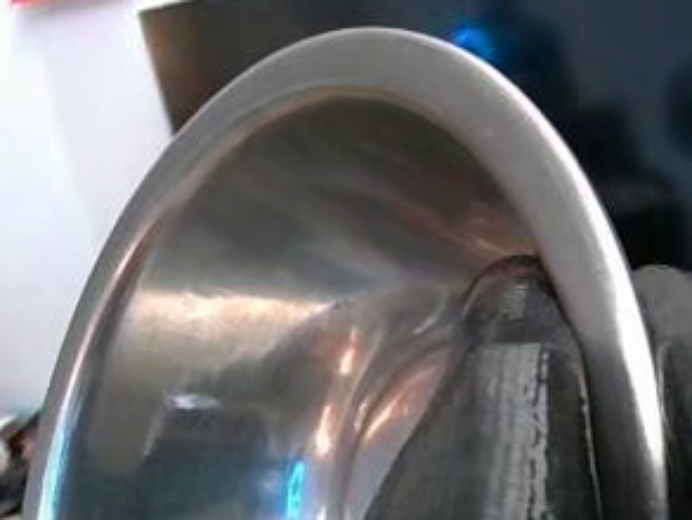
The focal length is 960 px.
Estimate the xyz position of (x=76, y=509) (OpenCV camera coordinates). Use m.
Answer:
(-0.042, 0.039, 0.161)

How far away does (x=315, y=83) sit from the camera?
13.1 centimetres

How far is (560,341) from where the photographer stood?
0.075 m

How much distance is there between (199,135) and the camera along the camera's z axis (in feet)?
0.503

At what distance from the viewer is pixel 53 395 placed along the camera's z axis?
164 millimetres

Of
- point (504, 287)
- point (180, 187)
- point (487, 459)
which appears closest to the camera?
point (487, 459)

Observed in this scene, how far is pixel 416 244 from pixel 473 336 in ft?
0.251

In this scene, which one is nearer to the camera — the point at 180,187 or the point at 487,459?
the point at 487,459

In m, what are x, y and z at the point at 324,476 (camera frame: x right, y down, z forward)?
(-0.003, 0.038, 0.174)

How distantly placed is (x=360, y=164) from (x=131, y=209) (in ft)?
0.136

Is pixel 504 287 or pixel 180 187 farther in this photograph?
pixel 180 187

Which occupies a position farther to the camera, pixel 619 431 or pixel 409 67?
pixel 409 67

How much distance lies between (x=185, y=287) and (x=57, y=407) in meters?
0.027

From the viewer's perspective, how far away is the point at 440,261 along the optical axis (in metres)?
0.155

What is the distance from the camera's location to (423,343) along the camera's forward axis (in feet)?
0.540

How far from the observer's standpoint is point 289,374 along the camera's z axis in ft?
0.564

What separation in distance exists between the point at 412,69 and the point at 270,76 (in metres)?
0.035

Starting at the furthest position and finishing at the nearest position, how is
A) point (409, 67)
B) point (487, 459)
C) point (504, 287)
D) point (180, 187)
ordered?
point (180, 187) > point (409, 67) > point (504, 287) > point (487, 459)

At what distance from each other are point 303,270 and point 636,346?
0.314 ft

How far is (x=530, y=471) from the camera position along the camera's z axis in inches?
2.45

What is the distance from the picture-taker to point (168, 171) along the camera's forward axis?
0.518 feet

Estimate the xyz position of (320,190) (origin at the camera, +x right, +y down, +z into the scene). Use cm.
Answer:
(-0.4, -1.1, 15.3)
